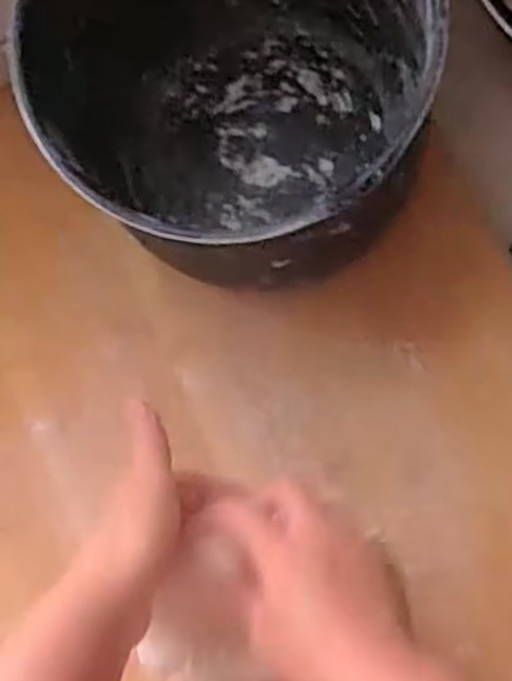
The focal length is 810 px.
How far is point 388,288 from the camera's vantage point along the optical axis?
0.555 metres

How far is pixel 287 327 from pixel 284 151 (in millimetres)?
127

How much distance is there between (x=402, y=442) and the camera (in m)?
0.533

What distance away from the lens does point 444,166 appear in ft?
1.875

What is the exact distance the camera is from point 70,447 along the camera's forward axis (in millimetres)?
590

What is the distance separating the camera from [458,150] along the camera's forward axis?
0.574 metres

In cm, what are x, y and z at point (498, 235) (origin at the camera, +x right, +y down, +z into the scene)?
(16.8, -7.0, 56.8)

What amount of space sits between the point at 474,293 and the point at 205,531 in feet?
0.805

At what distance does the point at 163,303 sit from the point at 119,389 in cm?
6.8

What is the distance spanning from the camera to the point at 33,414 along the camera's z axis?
599 mm

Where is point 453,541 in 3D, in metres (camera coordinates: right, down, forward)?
(0.131, 0.134, 0.517)

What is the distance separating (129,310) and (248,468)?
13.9 cm

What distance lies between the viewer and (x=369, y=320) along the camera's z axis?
1.820ft

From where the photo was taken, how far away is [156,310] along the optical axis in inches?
23.00

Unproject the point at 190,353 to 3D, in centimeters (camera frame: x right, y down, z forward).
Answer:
(-4.4, 1.3, 57.8)

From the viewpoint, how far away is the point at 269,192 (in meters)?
0.598

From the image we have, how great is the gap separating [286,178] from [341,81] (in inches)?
3.19

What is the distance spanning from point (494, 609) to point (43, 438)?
1.107 feet
